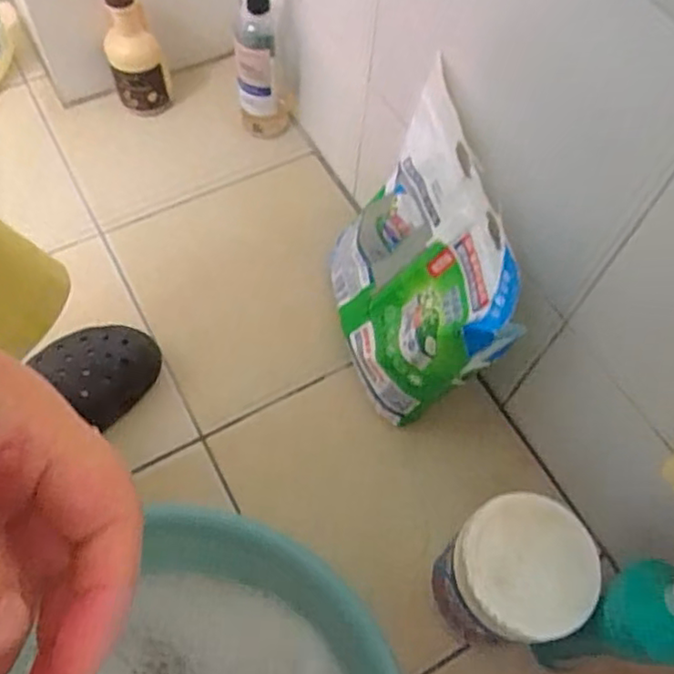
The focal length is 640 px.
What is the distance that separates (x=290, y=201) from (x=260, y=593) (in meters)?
0.508

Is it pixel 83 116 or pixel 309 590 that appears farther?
pixel 83 116

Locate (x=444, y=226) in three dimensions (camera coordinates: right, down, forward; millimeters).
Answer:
(98, -102, 589)

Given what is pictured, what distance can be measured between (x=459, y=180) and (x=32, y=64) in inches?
28.31

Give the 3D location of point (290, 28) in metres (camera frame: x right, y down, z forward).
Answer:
(-0.060, -0.398, 0.825)

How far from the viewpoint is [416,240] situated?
2.040 feet

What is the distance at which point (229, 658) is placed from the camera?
0.539m

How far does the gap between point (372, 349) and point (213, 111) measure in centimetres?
44.9

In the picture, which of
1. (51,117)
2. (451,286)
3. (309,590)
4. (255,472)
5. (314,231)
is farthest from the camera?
(51,117)

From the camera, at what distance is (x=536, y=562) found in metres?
0.466

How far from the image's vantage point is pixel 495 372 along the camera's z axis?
2.283 feet

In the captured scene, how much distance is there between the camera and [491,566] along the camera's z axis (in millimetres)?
472

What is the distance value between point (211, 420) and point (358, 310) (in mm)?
201

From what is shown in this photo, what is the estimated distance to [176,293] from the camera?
811 millimetres

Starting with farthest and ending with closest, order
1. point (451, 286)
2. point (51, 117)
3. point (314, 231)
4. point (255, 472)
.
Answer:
point (51, 117) → point (314, 231) → point (255, 472) → point (451, 286)

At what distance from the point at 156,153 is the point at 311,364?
40.7cm

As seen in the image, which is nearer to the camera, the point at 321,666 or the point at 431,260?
the point at 321,666

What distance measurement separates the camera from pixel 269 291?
31.38 inches

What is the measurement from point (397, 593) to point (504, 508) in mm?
189

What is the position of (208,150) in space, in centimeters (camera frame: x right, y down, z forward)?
(-17.9, -25.9, 89.1)

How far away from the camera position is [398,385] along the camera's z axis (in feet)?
2.078

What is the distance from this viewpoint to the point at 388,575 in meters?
0.630

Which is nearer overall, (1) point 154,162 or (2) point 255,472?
(2) point 255,472
